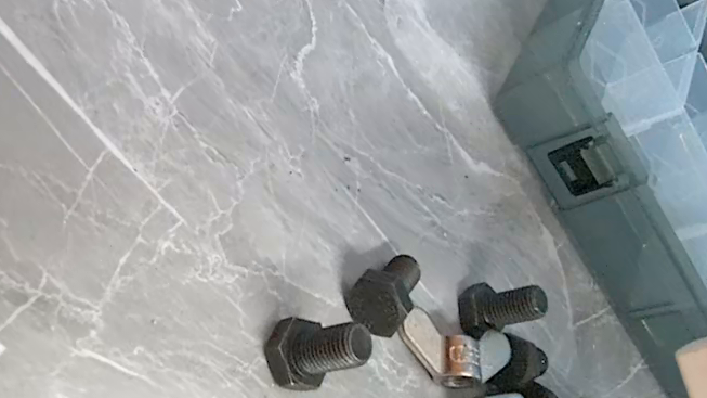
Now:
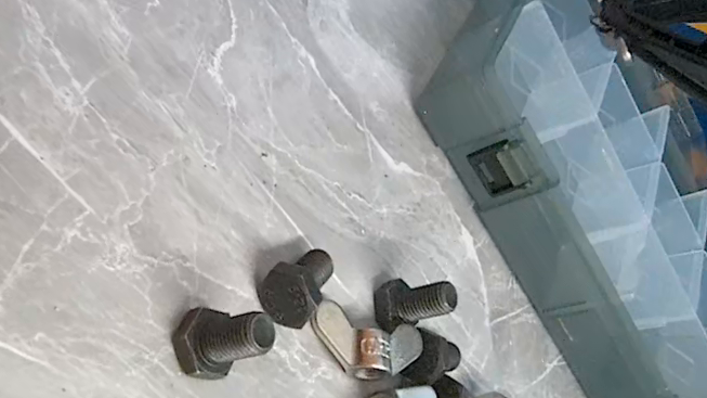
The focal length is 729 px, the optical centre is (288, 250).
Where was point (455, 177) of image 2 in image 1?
[534, 175]
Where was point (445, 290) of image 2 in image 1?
[534, 294]
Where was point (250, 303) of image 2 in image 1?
[339, 311]
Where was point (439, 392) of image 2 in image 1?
out of view
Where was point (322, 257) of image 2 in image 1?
[408, 263]
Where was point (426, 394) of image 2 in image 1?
out of view
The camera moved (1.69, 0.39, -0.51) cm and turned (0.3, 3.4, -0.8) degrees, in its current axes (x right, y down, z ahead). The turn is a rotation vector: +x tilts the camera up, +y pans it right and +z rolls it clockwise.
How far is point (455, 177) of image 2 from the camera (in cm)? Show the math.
Match in image 1: (534, 175)
Lens distortion: small
With the camera's turn undone = (534, 175) rotated by (-0.3, -3.4, 0.8) degrees = (488, 183)
Parallax in x = 488 − 455 = 33 px
Pixels from centre = 488 − 288 = 200 px
Depth = (focal length × move right − pixels from centre × move ahead) ÷ parallax = (729 × 1.69 − 200 × (-0.51)) ÷ 33 = (1232.01 − (-102)) ÷ 33 = 1334.01 ÷ 33 = 40.4 cm
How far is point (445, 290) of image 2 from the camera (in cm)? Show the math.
Match in image 1: (534, 294)
Lens distortion: small
With the camera's turn undone = (534, 294) rotated by (-0.3, -3.4, 0.8) degrees = (486, 300)
Parallax in x = 486 − 445 = 41 px
Pixels from centre = 486 − 288 = 198 px
Depth = (focal length × move right − pixels from centre × move ahead) ÷ parallax = (729 × 1.69 − 198 × (-0.51)) ÷ 41 = (1232.01 − (-100.98)) ÷ 41 = 1332.99 ÷ 41 = 32.5 cm
